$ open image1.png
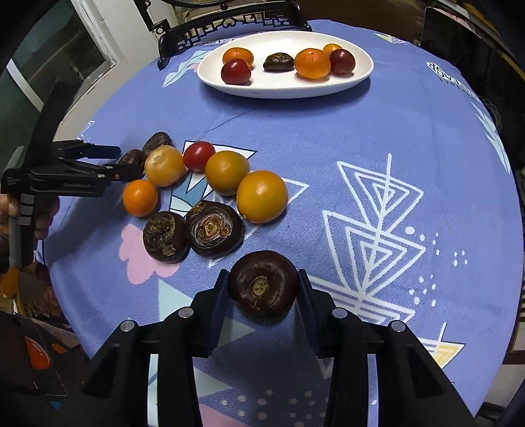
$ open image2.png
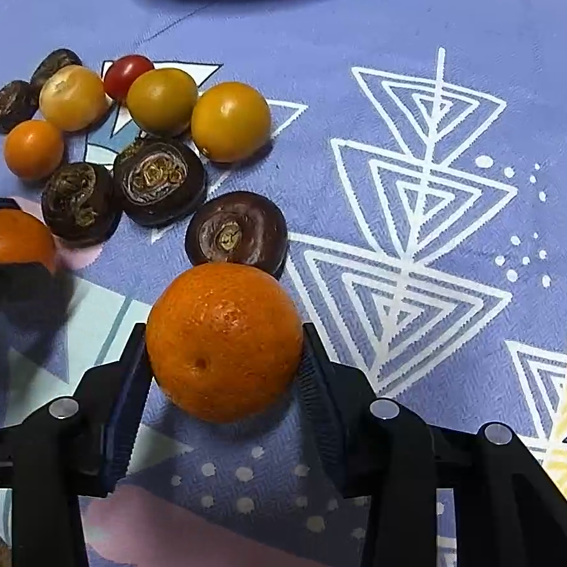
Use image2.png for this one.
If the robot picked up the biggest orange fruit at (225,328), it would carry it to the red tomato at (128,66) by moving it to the left in the frame.
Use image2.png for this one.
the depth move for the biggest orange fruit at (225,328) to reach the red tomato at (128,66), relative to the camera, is farther
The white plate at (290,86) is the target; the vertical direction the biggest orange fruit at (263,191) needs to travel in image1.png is up.
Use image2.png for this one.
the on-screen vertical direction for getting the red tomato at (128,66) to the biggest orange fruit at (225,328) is down
